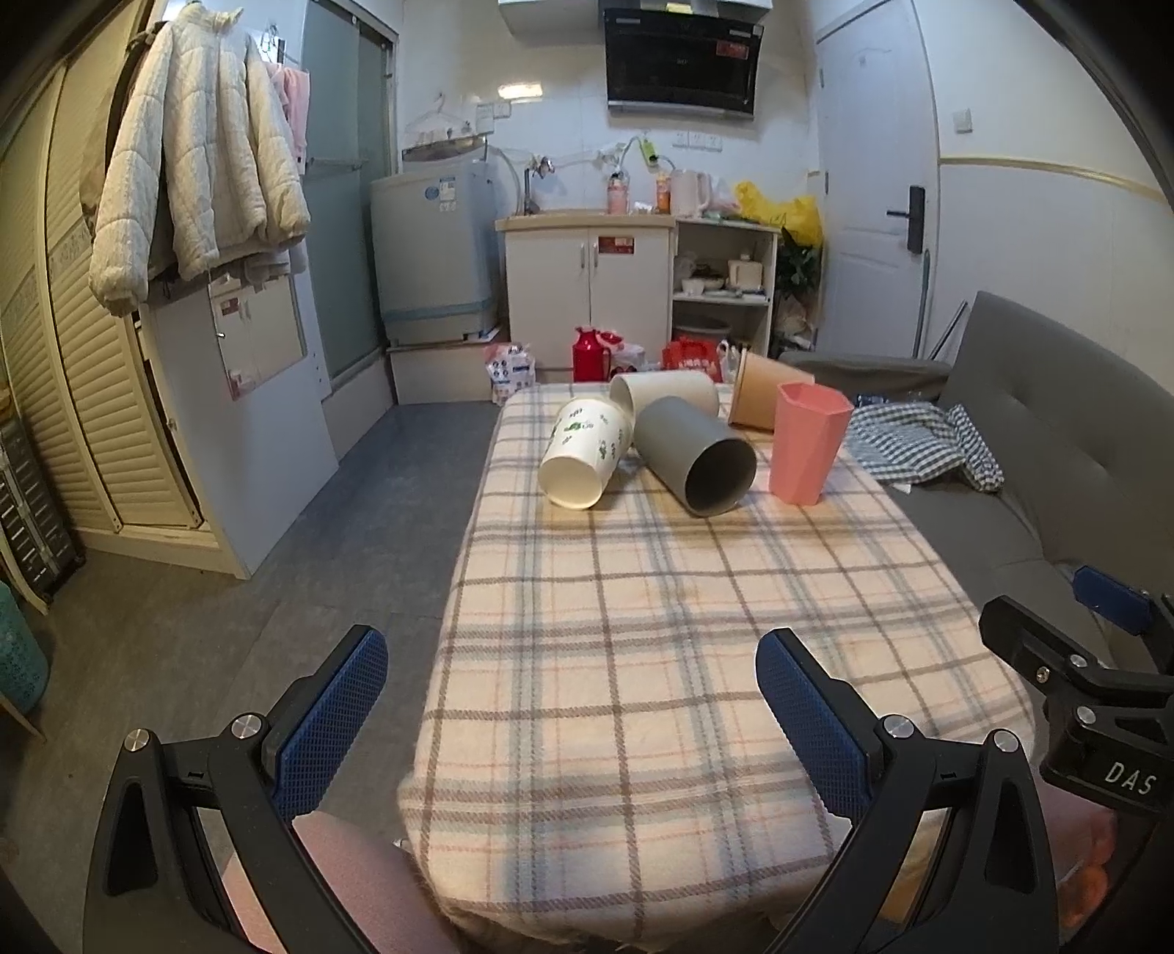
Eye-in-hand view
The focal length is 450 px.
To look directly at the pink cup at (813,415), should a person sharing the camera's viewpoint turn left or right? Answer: Right
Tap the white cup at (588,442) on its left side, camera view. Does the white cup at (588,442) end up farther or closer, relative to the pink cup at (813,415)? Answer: Closer
